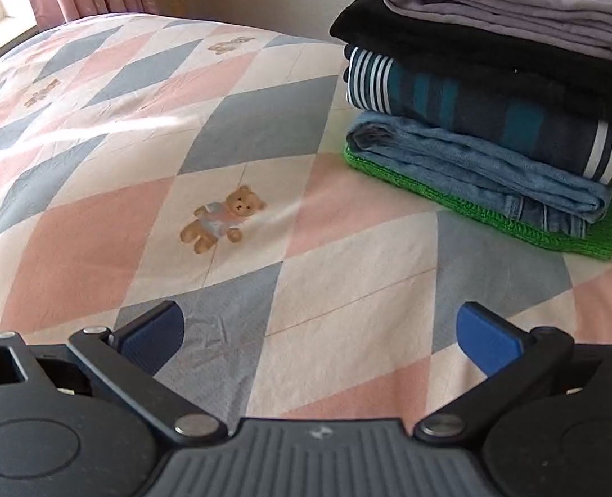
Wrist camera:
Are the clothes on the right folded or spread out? They are folded and stacked in a pile.
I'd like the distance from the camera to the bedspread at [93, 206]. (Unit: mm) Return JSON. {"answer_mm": 352}
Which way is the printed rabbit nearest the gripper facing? It's a teddy bear, not a rabbit.
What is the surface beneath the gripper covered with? It is covered with a diamond-patterned cloth in pink, cream and grey-blue.
